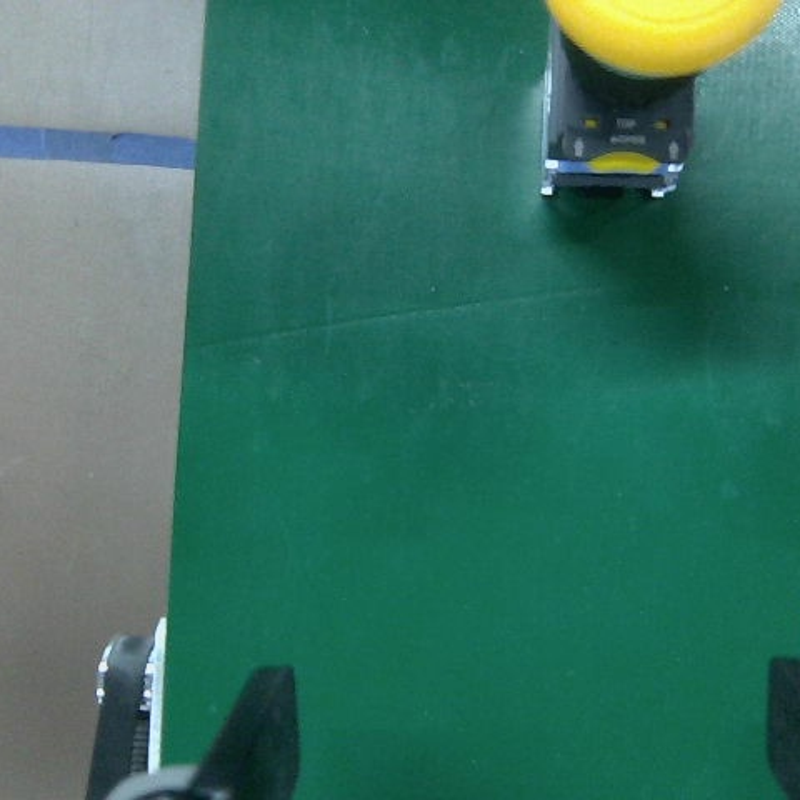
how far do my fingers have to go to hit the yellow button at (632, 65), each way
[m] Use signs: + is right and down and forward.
(0.014, -0.114, -0.026)
